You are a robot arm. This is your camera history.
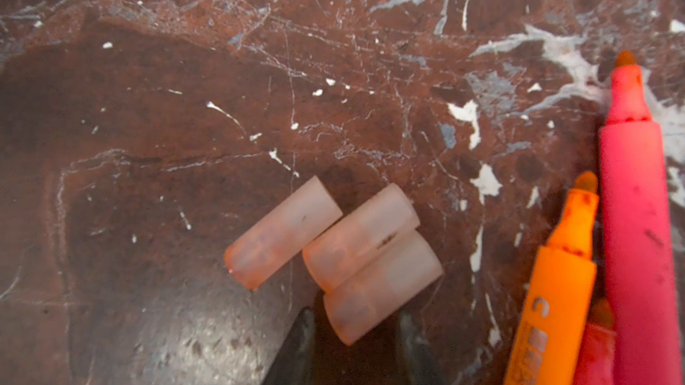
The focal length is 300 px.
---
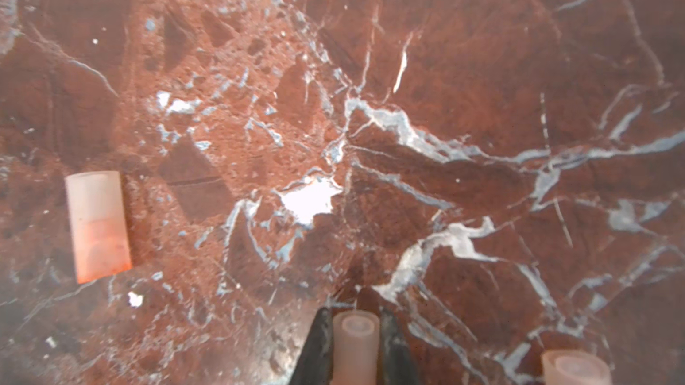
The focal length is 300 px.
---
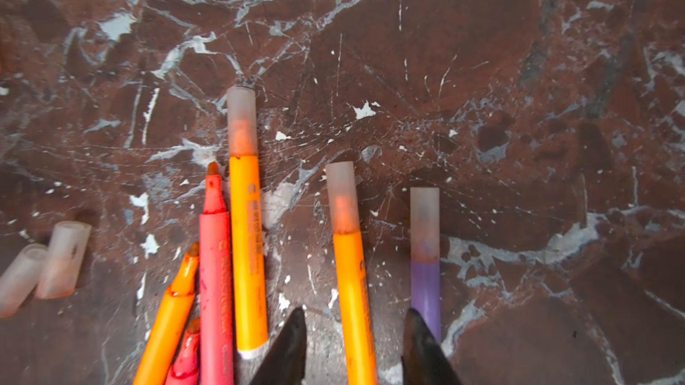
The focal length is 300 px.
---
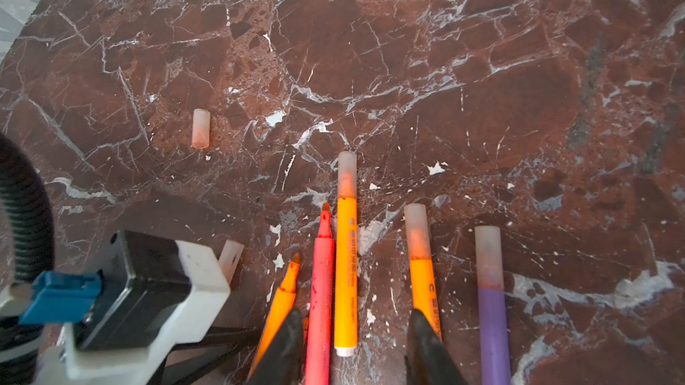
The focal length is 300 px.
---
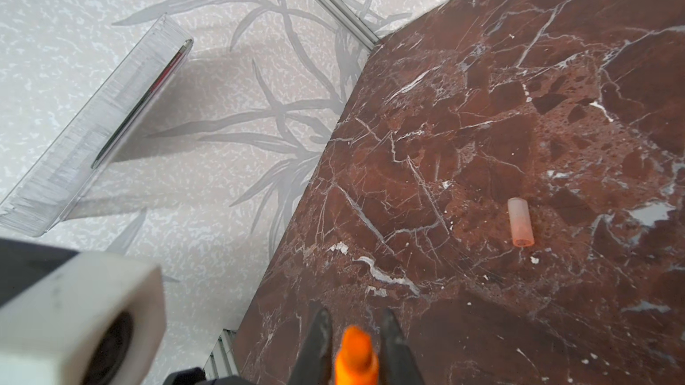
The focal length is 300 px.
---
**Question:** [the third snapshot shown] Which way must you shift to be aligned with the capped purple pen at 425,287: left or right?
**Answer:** Going by the photo, right.

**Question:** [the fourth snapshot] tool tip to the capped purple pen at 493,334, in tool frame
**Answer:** Go 3.4 inches to the right, 3.2 inches down and 1.9 inches forward.

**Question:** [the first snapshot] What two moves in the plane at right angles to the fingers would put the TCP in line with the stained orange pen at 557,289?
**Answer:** It needs 2.4 inches to the right and 0.6 inches up.

